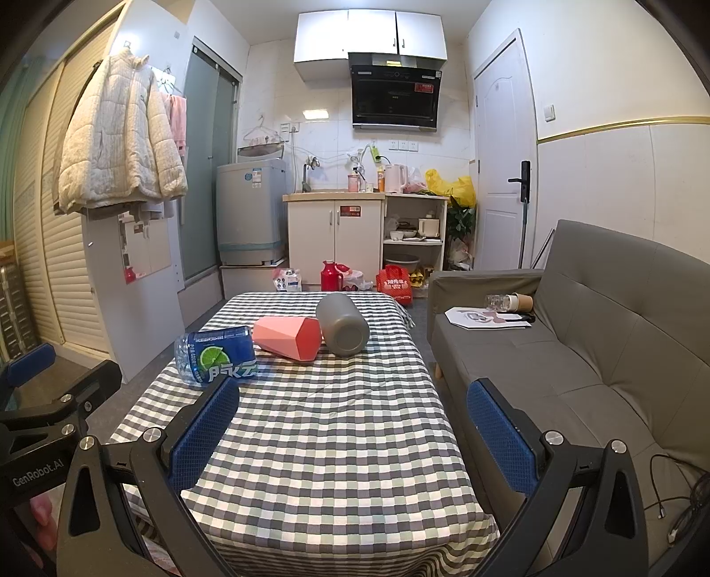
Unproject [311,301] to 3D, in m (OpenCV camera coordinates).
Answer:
(-0.101, 0.007, 0.632)

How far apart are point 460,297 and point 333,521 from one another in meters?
1.073

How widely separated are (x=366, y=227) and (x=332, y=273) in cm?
49.7

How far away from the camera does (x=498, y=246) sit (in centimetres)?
171.2

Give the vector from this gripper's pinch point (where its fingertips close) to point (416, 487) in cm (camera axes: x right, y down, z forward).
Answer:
(5.3, 13.1, 6.7)

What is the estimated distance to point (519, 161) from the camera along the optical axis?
1.307 meters

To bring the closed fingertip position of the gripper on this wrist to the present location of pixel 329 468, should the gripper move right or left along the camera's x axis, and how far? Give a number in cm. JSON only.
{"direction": "left", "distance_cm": 2.4}

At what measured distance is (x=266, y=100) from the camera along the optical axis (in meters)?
1.969

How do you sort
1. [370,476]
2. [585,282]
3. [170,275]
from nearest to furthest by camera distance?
[370,476] < [585,282] < [170,275]

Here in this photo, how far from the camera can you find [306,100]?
197.6 cm

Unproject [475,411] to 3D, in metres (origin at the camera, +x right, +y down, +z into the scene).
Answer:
(0.048, 0.045, 0.095)

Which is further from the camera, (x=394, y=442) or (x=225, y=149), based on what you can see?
(x=225, y=149)

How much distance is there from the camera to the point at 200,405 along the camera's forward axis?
0.260ft

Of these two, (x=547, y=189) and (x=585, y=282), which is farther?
(x=547, y=189)

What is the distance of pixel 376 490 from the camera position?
0.648 feet

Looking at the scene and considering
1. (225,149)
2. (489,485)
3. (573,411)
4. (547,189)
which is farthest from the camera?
(225,149)

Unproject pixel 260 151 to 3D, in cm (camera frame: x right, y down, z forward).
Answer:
(-83.5, -129.6, 207.0)

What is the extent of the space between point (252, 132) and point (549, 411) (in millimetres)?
2802

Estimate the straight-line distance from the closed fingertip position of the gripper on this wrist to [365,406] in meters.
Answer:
0.197

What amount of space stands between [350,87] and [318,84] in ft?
0.973

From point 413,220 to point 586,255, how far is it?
154.8cm

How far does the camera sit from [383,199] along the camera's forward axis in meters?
1.903

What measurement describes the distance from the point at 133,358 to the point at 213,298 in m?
0.978

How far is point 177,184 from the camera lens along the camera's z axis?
3.195ft

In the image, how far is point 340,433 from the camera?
266 millimetres

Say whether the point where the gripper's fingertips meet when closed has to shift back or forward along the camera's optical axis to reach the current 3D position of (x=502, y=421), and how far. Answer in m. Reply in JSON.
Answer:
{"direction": "back", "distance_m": 0.055}

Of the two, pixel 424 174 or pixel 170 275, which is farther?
pixel 424 174
